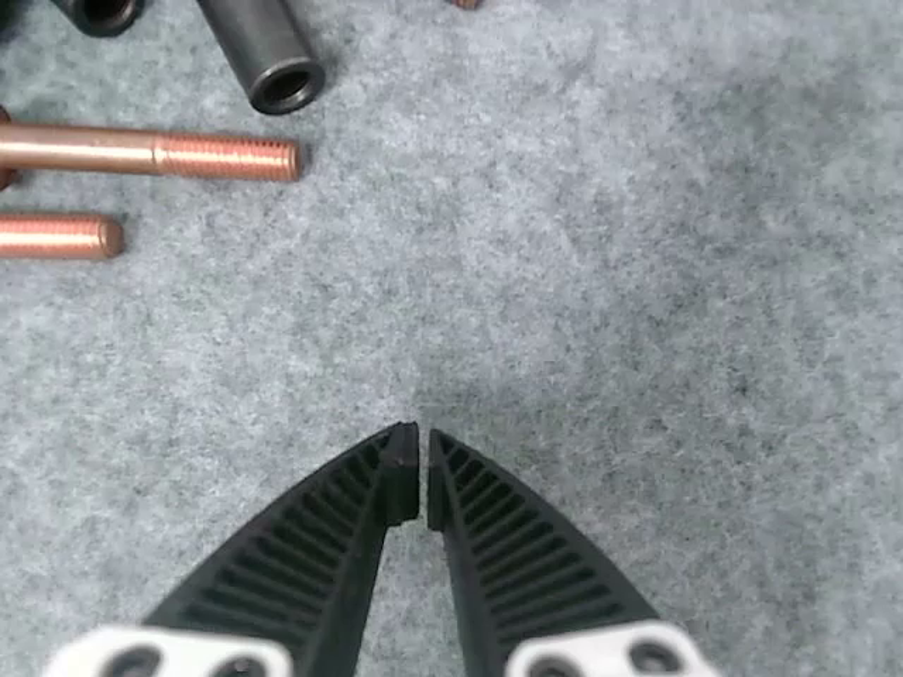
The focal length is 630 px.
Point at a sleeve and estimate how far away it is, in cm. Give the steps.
Position in the image: (261, 54)
Edges: (229, 64), (303, 26)
Size in pixels = sqrt((303 - 229)^2 + (64 - 26)^2) = 83 px
Physical size ≈ 1.8 cm
Distance = focal length * physical size / size in pixels = 630 * 1.8 / 83 = 13.7 cm
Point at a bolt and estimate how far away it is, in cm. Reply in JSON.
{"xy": [148, 150], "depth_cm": 13.6}
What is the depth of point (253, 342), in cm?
14.1
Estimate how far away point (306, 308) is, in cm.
14.2
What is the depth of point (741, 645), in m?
0.135
